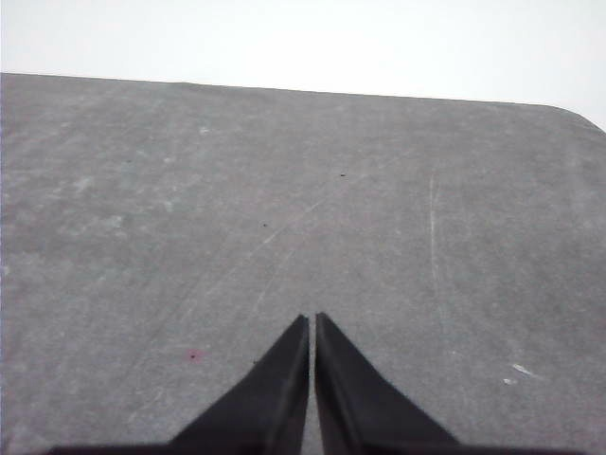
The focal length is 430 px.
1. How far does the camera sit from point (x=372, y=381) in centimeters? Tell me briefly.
I'd estimate 8.6 cm.
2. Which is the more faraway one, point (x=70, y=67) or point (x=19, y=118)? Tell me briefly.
Point (x=70, y=67), by depth.
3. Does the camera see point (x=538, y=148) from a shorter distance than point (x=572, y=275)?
No.
